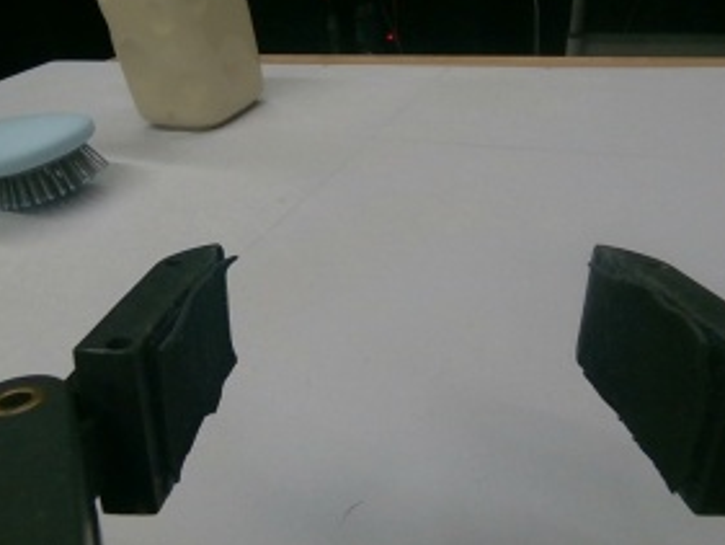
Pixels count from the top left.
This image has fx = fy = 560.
Find the brush and give the pixel. (9, 153)
